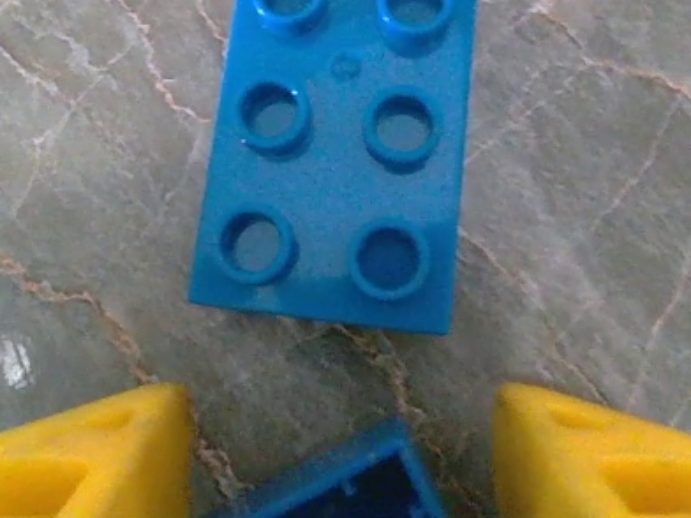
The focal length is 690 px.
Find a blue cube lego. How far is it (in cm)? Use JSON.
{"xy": [337, 164], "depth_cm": 8.5}
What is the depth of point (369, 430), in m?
0.093
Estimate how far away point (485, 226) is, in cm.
10.1
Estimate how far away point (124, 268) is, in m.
0.104
